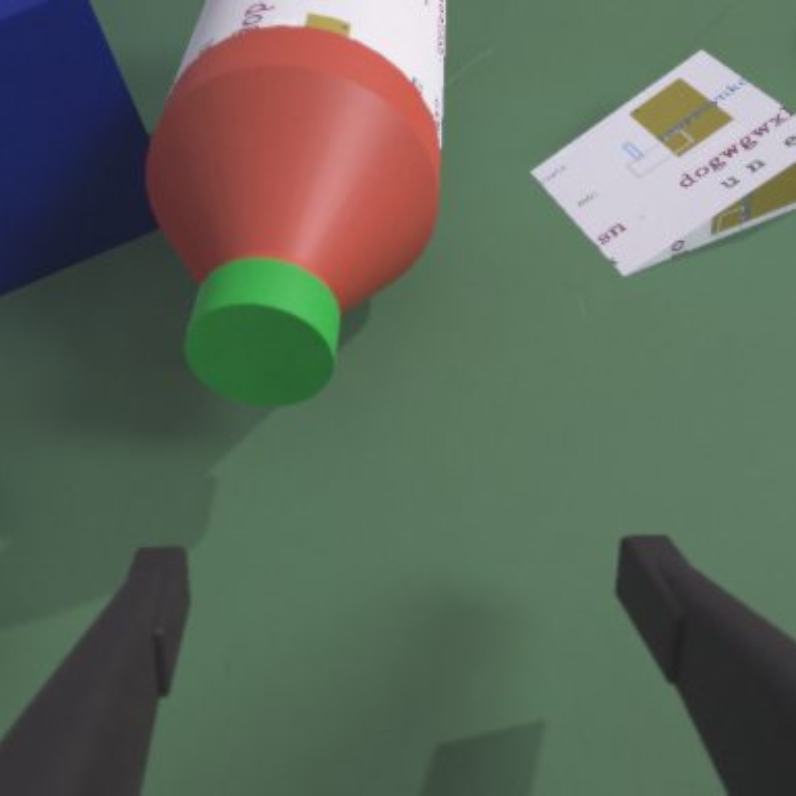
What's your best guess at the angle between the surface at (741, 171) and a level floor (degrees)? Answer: 19
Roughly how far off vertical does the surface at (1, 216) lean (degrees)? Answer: 0
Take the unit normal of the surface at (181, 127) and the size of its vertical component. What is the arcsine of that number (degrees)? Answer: 45
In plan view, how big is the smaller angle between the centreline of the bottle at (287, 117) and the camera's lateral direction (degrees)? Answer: 87
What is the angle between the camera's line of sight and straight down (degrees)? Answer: 42
